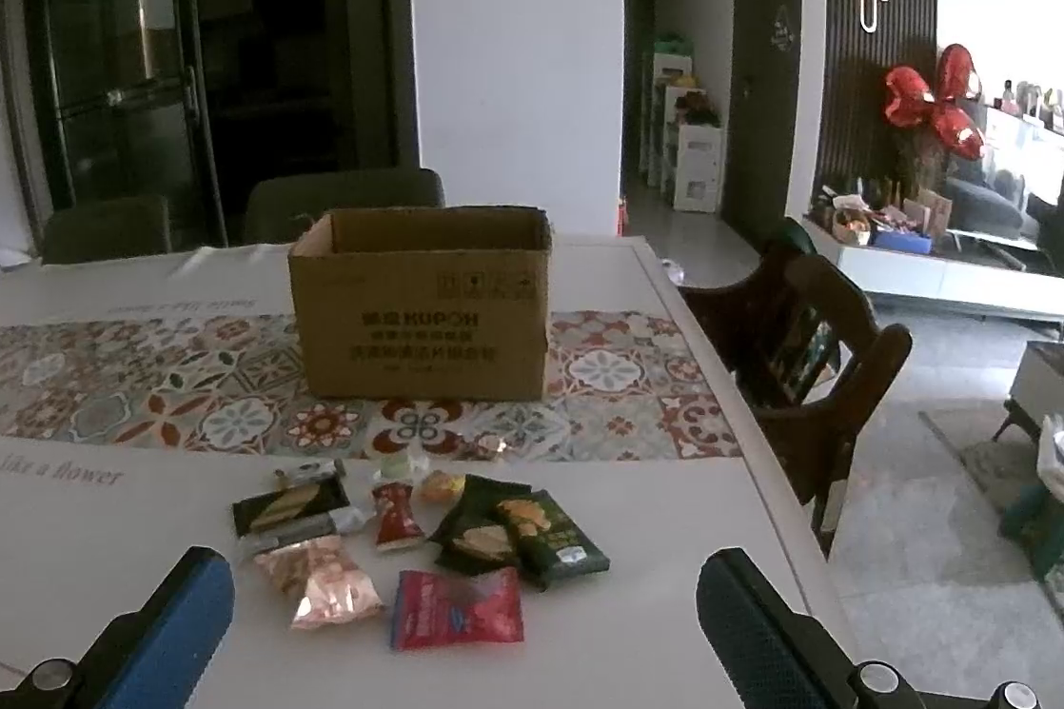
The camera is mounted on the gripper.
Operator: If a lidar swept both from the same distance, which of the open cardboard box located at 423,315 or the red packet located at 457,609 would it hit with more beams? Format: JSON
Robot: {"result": "the open cardboard box"}
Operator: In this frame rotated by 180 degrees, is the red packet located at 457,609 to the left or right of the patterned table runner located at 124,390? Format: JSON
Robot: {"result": "left"}
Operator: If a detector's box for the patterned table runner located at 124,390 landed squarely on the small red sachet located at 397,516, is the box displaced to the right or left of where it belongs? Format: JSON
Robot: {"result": "right"}
